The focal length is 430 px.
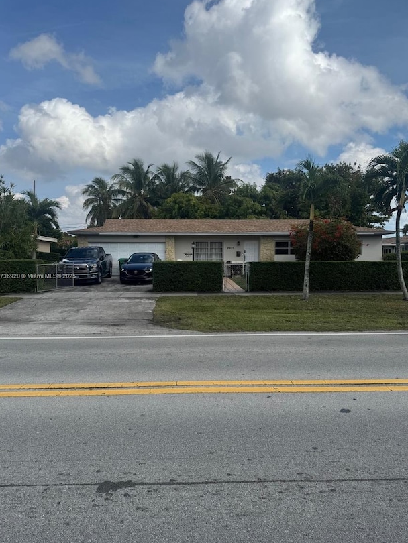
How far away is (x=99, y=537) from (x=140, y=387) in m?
3.03

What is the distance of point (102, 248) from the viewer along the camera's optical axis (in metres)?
24.9

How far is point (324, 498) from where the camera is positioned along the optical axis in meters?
3.24

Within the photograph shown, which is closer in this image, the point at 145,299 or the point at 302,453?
the point at 302,453

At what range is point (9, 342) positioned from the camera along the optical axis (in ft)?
30.8

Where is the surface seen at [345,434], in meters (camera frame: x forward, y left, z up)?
(4.30, -1.41, -1.63)

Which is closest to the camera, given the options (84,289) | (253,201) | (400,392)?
(400,392)

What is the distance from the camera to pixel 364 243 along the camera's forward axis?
91.4 feet

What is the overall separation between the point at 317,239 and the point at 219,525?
61.6 ft

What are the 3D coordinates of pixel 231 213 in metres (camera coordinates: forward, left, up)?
(37.60, -2.41, 5.03)

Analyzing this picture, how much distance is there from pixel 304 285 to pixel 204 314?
5.37 meters

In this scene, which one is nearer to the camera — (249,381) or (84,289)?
(249,381)

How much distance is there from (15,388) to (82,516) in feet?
10.8

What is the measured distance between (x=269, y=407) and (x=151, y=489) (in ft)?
6.73

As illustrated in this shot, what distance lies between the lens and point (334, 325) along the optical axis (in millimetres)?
11318

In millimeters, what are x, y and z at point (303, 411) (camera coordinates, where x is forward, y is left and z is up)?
(4917, -1134, -1593)

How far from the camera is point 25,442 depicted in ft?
13.7

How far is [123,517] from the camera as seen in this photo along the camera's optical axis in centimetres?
302

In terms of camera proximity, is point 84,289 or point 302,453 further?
point 84,289

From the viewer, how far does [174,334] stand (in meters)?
10.3

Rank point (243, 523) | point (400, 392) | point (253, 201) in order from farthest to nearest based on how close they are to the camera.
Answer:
point (253, 201), point (400, 392), point (243, 523)

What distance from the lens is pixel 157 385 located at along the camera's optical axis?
5903 mm

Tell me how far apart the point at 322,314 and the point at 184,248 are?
16.0 meters
